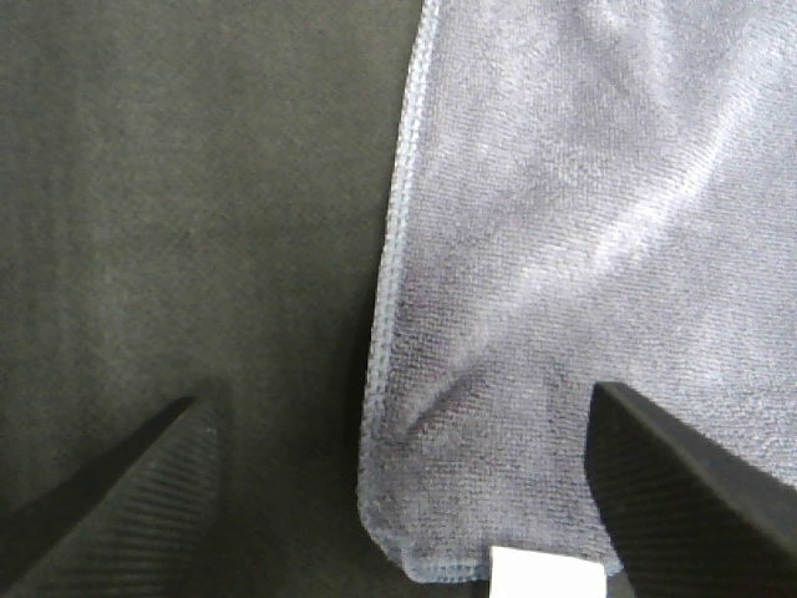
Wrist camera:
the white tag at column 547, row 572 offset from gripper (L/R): 4 centimeters right.
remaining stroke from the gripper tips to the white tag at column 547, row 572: 1 centimeter.
